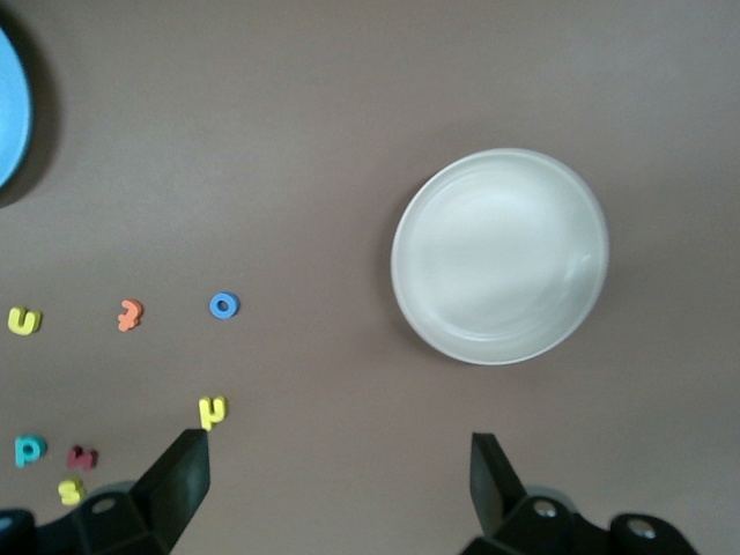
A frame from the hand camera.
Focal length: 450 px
Query: What's the distance from my viewpoint to point column 619, row 407?
Result: ~46.3cm
Query: what depth is point column 50, row 407 at
Result: ~45.2cm
Query: how far away is point column 466, row 76 from the camera in this shot
Result: ~40.2cm
Query: From where this photo was taken, how far away is point column 297, row 147?
Result: ~41.0cm
Query: Give the depth of point column 264, row 27 relative to the camera.
Result: ~39.2cm
